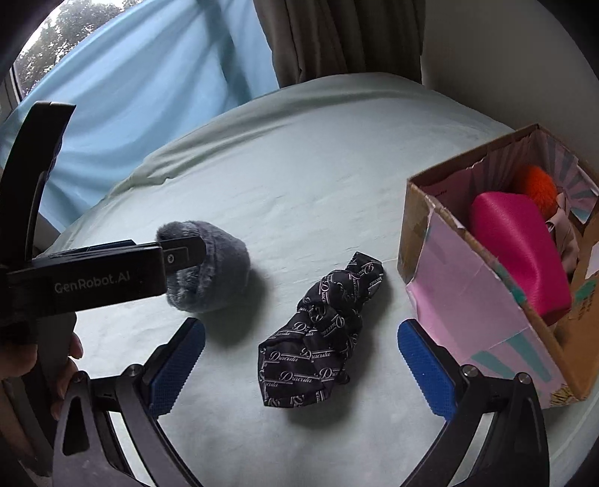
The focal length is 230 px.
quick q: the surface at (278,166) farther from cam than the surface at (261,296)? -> Yep.
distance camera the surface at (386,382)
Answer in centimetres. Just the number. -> 14
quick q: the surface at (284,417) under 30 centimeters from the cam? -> Yep.
